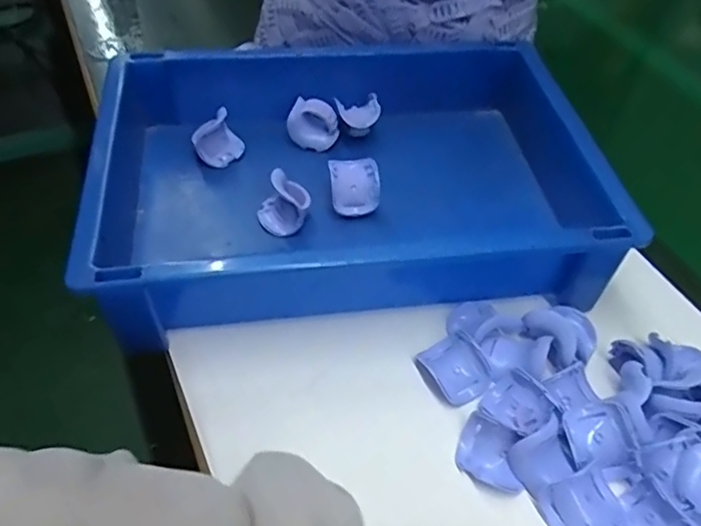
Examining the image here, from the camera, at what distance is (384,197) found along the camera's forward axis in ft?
1.348

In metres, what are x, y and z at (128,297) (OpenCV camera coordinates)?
(-0.107, 0.017, 0.293)

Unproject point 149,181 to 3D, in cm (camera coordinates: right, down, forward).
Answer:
(-13.7, -5.6, 41.4)

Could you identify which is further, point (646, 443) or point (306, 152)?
point (306, 152)

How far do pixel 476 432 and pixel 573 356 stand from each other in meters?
0.069

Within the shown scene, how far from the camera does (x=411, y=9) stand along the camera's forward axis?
0.448 meters

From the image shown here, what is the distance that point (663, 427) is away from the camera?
0.310m

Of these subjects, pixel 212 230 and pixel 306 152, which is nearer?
pixel 212 230

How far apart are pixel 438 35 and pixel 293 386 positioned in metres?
0.283

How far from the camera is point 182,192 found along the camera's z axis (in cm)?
41.2

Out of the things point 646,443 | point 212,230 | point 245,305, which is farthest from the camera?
point 212,230

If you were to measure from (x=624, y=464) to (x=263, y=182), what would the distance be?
27.6 cm

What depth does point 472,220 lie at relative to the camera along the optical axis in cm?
40.6

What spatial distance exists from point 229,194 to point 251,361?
0.405 feet

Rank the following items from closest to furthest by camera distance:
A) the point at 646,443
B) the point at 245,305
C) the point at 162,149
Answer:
the point at 646,443
the point at 245,305
the point at 162,149

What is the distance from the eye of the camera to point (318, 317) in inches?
14.06

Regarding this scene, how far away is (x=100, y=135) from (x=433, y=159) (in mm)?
229

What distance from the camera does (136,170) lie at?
0.409 metres

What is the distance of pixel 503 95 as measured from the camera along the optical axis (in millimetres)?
473

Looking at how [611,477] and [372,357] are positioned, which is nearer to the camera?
[611,477]

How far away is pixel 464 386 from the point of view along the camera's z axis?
338mm

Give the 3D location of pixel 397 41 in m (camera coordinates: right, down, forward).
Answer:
(0.036, -0.168, 0.459)

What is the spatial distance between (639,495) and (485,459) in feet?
0.249
